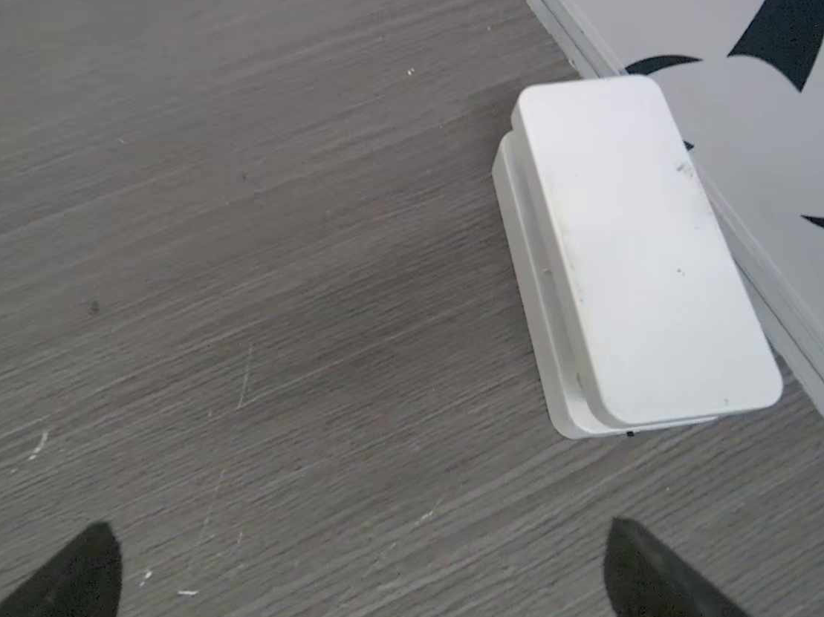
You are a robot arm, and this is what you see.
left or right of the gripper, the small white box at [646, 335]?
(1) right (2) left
(1)
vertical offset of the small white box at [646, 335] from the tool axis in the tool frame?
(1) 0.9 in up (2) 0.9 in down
(2)
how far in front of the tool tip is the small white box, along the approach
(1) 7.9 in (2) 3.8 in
(2)
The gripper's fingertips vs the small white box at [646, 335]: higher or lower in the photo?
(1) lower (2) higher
(1)
